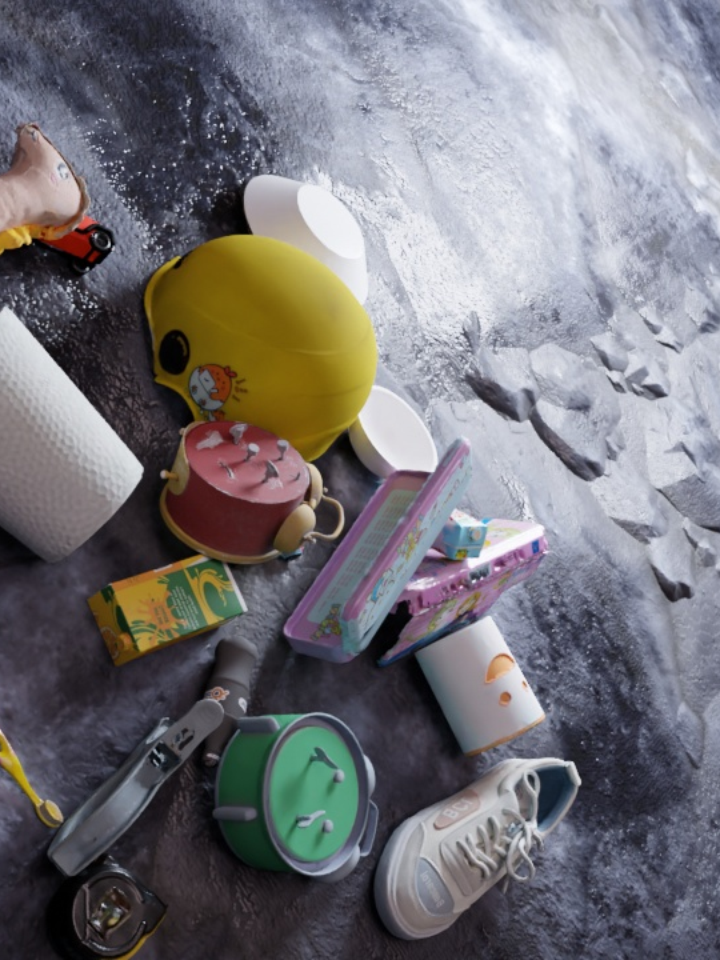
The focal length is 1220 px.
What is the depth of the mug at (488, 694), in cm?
113.1
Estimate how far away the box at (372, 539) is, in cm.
106.5
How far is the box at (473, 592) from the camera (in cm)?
117.7
